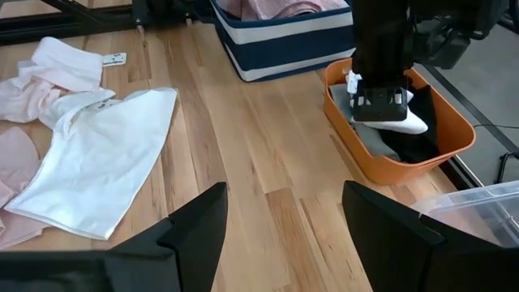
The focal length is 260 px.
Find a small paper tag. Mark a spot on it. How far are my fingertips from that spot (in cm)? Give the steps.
Where the fingertips would meet: pixel (290, 191), depth ~ 10.9 cm
Small paper tag: pixel (116, 59), depth ~ 52.6 cm
Ahead = object depth - fingertip depth = 52.6 - 10.9 = 41.7 cm
Right of the fingertips ~ -31.1 cm
Down from the fingertips ~ -19.5 cm
Straight-line distance = sqrt(ahead**2 + right**2 + down**2) = sqrt(41.7**2 + (-31.1)**2 + (-19.5)**2) = 55.6 cm
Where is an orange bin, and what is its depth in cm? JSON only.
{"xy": [386, 171], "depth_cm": 34.4}
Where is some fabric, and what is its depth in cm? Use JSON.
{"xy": [20, 228], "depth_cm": 31.9}
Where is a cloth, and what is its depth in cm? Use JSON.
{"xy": [109, 130], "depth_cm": 40.2}
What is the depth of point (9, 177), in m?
0.36
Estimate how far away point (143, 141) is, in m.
0.40
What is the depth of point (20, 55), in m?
0.52
